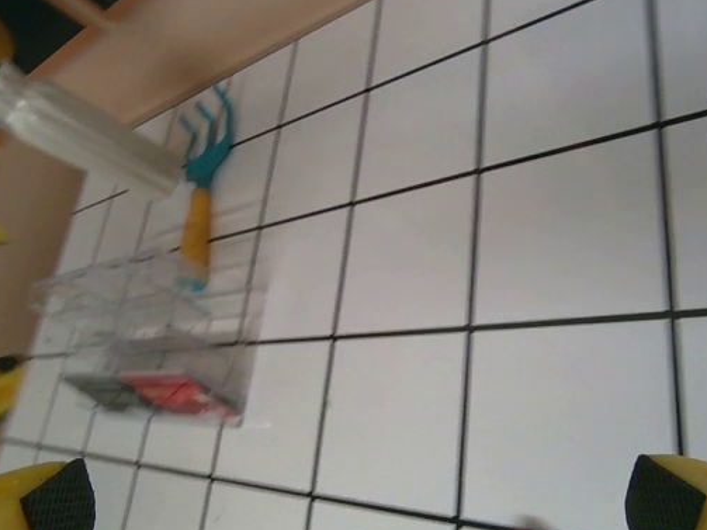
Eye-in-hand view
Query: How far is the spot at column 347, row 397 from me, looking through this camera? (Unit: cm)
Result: It's 34.4cm away.
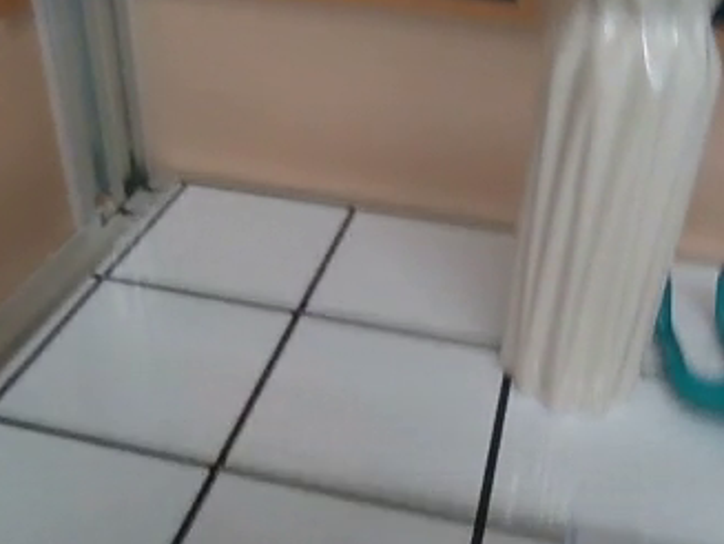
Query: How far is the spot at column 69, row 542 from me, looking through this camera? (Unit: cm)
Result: It's 30.0cm away.
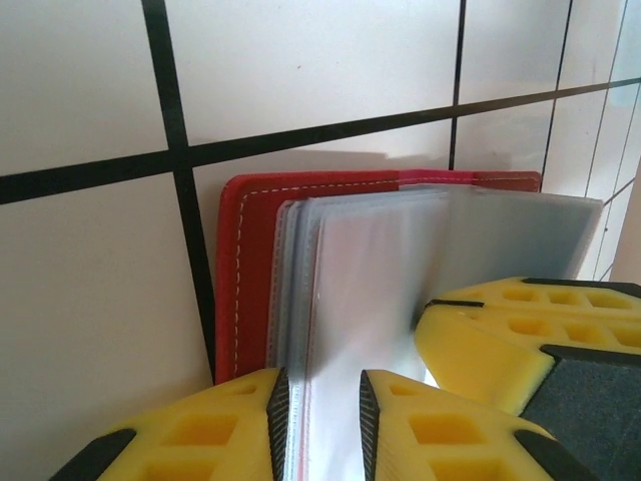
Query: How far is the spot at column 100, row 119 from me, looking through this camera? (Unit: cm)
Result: It's 6.3cm away.
